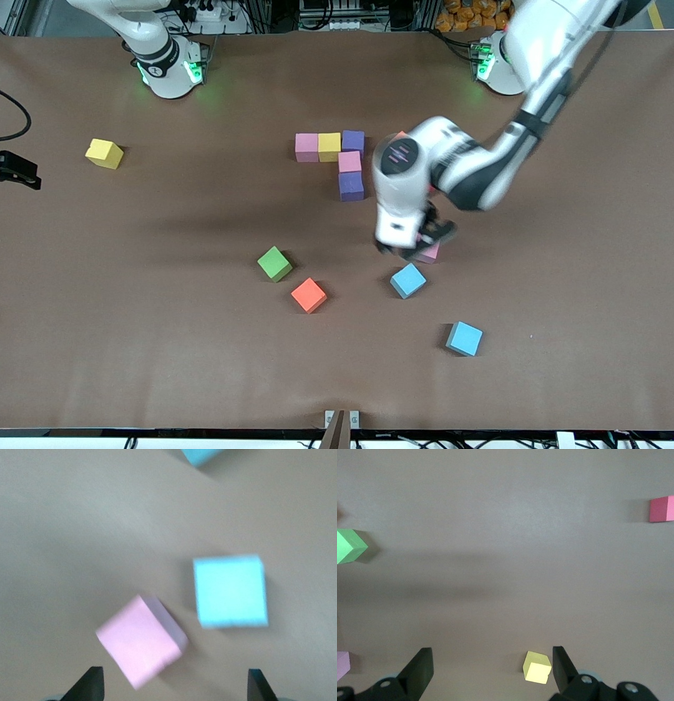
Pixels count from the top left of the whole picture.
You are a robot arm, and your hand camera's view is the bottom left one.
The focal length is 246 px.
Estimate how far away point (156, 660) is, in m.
0.233
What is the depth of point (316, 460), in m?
0.275
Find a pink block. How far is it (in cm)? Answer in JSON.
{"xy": [141, 640], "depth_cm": 23.6}
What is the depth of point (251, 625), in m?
0.282
